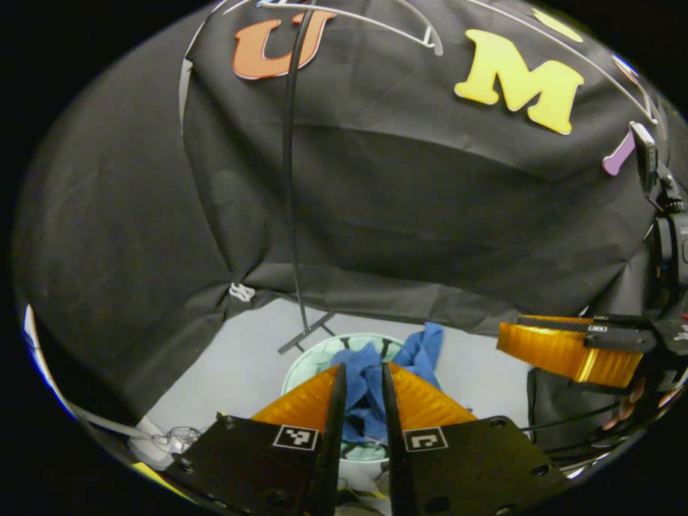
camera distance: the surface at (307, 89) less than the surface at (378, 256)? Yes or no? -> Yes
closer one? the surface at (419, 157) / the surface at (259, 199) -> The surface at (419, 157) is in front.
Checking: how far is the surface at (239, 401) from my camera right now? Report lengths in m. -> The camera is 0.581m from the surface at (239, 401).
